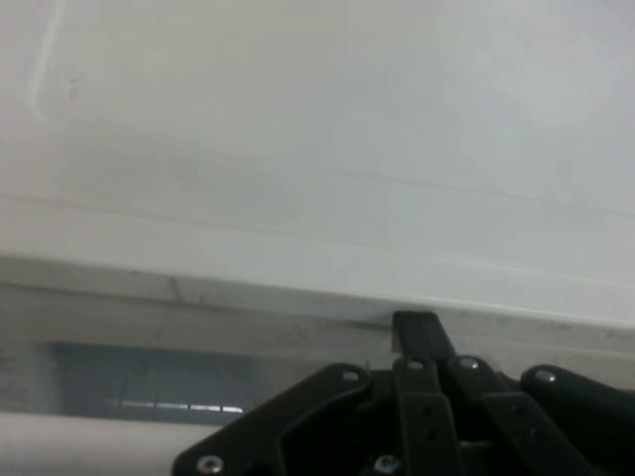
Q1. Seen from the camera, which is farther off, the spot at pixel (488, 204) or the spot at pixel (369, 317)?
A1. Looks like the spot at pixel (488, 204).

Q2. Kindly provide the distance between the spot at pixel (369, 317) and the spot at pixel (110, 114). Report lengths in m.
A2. ~0.112 m

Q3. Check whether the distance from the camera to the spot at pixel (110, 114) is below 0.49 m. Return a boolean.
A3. true

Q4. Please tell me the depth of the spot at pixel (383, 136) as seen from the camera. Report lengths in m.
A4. Roughly 0.235 m from the viewpoint.

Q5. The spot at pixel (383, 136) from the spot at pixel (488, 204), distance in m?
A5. approx 0.048 m

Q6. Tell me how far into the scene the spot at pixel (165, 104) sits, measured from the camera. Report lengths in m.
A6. Looks like 0.214 m.

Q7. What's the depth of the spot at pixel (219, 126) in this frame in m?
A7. 0.216 m or so.

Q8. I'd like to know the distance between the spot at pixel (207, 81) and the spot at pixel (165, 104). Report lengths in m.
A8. Straight line: 0.020 m.

